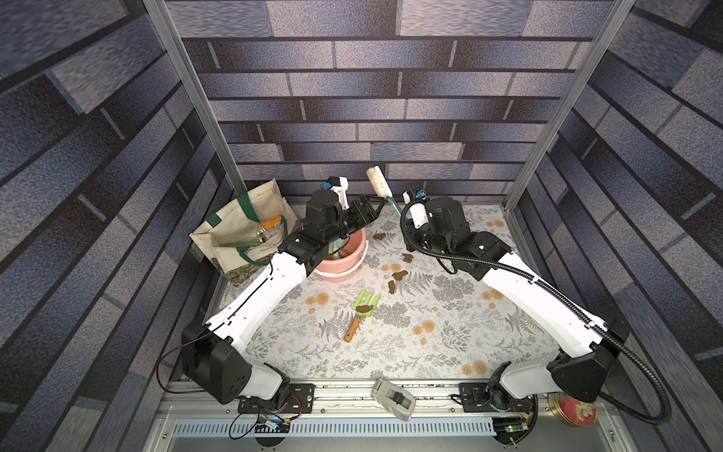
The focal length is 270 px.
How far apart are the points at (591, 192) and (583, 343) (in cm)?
60.5
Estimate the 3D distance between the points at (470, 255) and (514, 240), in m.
0.77
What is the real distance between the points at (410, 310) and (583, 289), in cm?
53.8
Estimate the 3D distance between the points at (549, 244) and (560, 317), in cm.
69.3
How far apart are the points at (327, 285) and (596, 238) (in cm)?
85.3
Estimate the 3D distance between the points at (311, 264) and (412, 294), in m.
0.52
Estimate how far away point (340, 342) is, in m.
0.86
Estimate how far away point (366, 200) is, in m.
0.64
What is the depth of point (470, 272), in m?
0.50
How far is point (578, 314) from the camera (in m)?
0.43
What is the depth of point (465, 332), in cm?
87.5
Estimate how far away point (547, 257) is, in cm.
100.9
